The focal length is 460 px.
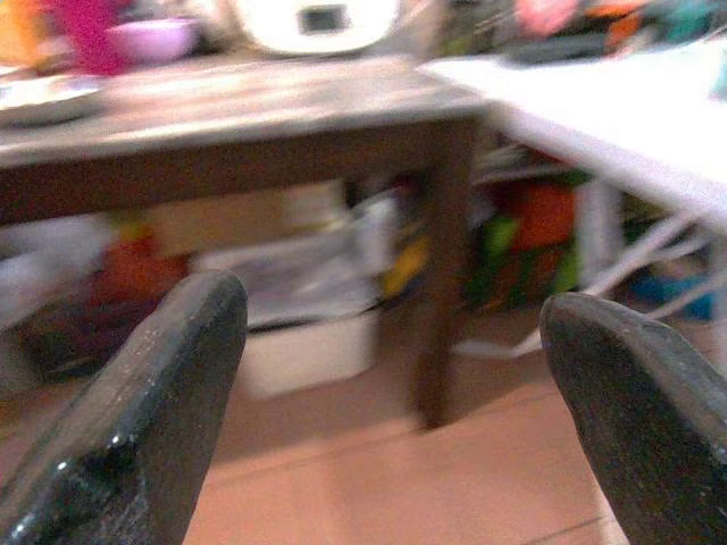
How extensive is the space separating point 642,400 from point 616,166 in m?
0.50

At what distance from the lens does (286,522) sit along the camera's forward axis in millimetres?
840

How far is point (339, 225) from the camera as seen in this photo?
3.893 feet

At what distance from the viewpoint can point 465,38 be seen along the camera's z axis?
1.04 m

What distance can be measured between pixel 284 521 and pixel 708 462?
91.6 cm

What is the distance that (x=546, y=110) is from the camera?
0.56 metres

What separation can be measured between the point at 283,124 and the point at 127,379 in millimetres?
492

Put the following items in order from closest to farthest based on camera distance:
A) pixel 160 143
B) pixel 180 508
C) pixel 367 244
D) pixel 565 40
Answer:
1. pixel 180 508
2. pixel 160 143
3. pixel 565 40
4. pixel 367 244

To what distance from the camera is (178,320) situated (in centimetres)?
7.4

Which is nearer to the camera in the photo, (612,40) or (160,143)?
(160,143)

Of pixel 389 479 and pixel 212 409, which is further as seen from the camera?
pixel 389 479

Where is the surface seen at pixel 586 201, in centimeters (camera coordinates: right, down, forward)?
(39.7, -12.4, 82.6)

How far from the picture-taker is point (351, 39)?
2.789ft

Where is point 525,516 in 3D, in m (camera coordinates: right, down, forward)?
(0.286, 0.439, 0.820)

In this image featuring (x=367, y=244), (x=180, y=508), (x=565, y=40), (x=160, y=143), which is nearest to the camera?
(x=180, y=508)

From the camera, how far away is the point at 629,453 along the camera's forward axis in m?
0.07

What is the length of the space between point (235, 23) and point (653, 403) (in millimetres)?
1149

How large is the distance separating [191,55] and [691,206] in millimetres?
919

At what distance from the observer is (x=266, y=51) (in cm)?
86.9

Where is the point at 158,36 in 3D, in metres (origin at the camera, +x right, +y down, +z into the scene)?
(-0.384, -0.435, 0.857)

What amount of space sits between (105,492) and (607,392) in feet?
0.25

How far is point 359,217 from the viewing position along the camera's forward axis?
113.7 centimetres

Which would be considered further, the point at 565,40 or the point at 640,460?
the point at 565,40
